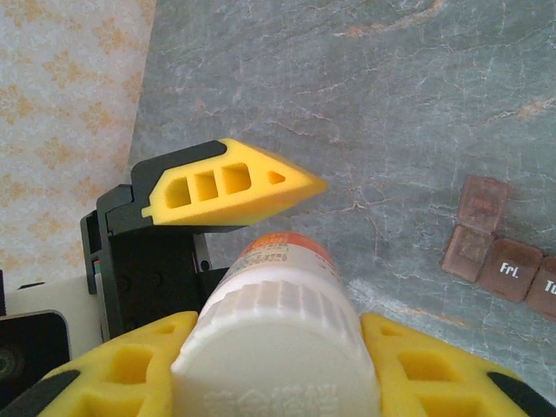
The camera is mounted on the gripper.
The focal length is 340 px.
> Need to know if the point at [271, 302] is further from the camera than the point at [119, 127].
no
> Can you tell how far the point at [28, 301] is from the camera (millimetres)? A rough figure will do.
That's 127 millimetres.
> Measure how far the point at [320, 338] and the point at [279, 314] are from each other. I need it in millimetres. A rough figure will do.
~9 millimetres
